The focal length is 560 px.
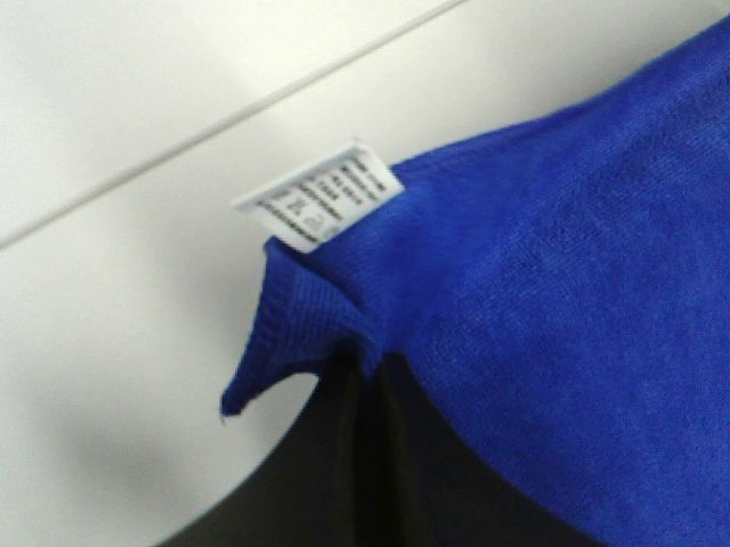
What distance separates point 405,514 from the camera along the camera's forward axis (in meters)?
0.066

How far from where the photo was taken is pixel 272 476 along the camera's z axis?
0.074 metres

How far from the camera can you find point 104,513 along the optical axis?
18.5 centimetres

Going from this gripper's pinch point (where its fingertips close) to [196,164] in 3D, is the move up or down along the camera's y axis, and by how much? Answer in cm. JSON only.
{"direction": "up", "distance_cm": 6.5}

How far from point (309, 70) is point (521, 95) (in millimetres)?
98

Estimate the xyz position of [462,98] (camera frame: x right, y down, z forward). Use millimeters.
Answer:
(45, -68, 256)

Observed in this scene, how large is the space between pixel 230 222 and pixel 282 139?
0.139 feet

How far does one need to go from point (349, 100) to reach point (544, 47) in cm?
10.3

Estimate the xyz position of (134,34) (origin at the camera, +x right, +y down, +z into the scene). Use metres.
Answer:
(-0.096, -0.090, 0.239)

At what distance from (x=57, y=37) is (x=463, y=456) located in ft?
0.775

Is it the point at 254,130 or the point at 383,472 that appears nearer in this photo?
the point at 383,472

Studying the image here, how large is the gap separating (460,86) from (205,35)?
0.114m

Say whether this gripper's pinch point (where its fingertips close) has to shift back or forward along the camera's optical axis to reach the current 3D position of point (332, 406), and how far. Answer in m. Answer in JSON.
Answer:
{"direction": "back", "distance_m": 0.027}

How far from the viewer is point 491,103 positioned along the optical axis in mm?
258

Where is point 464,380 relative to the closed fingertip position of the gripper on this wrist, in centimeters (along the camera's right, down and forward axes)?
(3.0, 0.6, 4.2)

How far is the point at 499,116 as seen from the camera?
10.10 inches

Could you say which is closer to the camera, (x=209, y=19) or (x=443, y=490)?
(x=443, y=490)

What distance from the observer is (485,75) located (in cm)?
26.2

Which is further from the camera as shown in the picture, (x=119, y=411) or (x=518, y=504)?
(x=119, y=411)

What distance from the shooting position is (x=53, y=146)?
8.58 inches

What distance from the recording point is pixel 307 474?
0.244ft

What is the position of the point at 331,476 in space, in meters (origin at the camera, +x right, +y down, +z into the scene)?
(-0.004, 0.030, 0.074)

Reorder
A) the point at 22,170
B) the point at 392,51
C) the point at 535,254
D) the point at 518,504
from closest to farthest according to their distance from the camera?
the point at 518,504 < the point at 535,254 < the point at 22,170 < the point at 392,51

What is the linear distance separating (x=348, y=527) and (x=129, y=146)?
0.645 ft

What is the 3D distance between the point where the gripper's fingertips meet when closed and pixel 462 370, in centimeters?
5.1

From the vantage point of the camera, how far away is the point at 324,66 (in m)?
0.250

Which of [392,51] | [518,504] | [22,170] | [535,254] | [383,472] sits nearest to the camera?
[518,504]
